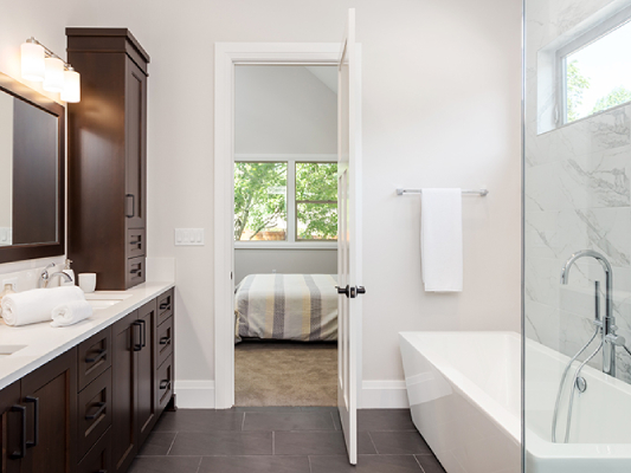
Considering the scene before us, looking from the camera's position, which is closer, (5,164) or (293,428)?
(5,164)

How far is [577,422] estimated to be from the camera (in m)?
0.90

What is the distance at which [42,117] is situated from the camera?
6.79ft

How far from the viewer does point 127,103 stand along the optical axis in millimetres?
2327

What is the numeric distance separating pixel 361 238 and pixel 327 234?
356 centimetres

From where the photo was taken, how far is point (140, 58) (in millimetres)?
2499

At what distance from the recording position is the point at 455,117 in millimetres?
2780

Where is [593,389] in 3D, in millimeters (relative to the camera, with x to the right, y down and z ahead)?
(533, 295, 876)

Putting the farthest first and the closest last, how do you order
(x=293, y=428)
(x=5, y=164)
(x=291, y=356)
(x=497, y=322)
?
(x=291, y=356)
(x=497, y=322)
(x=293, y=428)
(x=5, y=164)

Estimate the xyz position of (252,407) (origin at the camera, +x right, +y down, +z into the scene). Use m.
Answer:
(-0.39, 1.04, 2.64)

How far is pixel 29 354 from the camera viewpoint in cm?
112

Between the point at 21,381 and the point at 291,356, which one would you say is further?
the point at 291,356

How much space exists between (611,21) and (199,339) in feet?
8.03

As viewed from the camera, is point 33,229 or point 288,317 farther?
point 288,317

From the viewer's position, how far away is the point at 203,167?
8.68ft

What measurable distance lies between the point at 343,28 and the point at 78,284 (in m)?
2.11

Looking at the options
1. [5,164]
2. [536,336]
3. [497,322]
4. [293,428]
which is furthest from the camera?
[497,322]

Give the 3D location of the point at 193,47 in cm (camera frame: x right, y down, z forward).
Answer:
(-75, -115, 264)

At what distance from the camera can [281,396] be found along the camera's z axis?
279 centimetres

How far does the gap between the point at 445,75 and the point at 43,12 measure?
2286mm

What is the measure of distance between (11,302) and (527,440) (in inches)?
61.9

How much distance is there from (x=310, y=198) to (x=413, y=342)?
4.02 m

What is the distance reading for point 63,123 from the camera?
228cm
